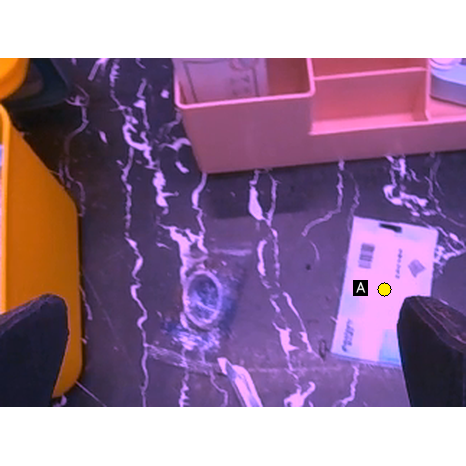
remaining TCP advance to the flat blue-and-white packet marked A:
13.6 centimeters.
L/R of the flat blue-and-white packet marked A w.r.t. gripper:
Right.
